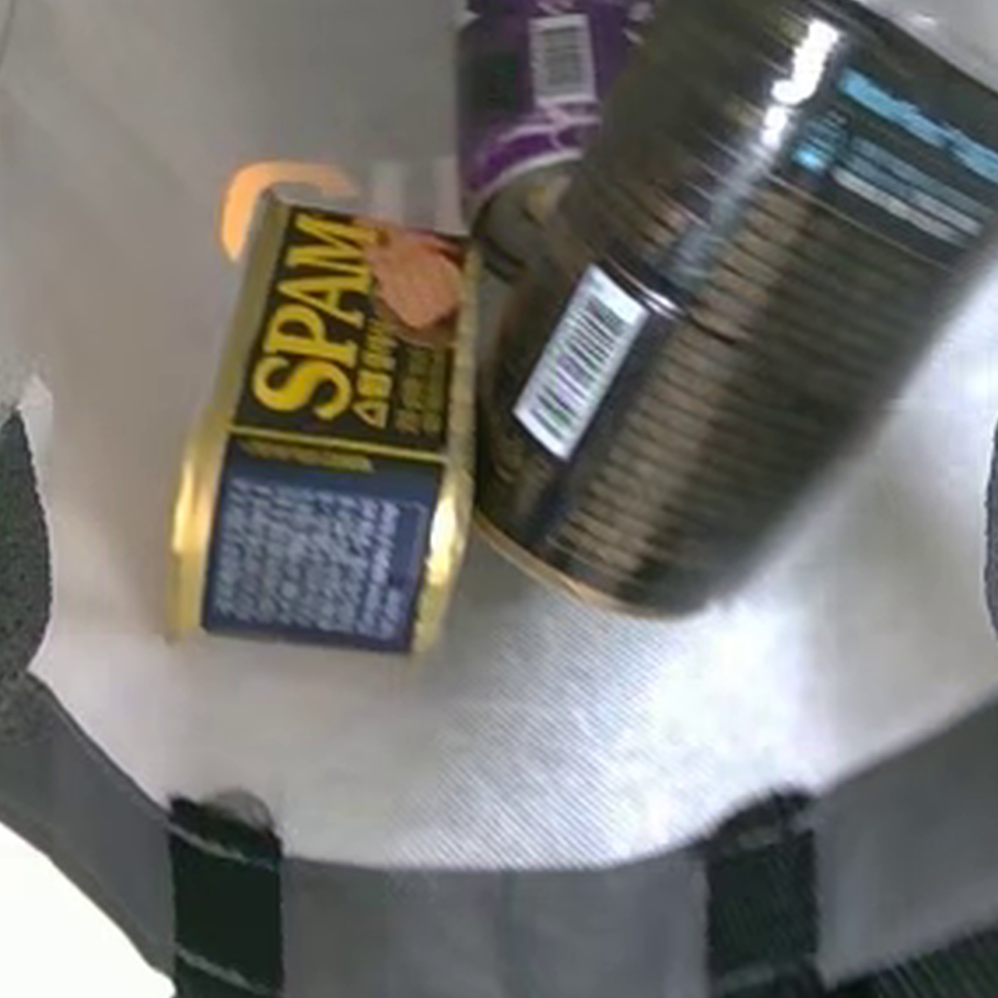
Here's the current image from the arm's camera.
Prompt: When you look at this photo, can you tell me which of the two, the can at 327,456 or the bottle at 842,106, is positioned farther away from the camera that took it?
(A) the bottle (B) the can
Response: B

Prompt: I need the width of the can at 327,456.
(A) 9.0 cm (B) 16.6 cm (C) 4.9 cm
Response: C

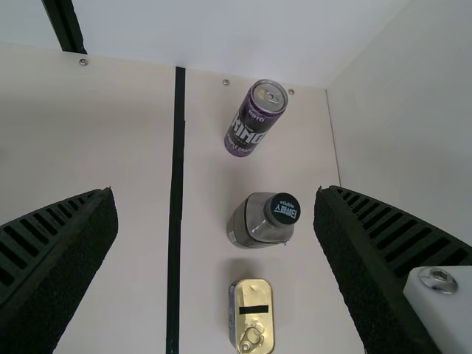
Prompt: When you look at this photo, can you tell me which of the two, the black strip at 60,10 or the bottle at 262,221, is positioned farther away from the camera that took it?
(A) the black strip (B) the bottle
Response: A

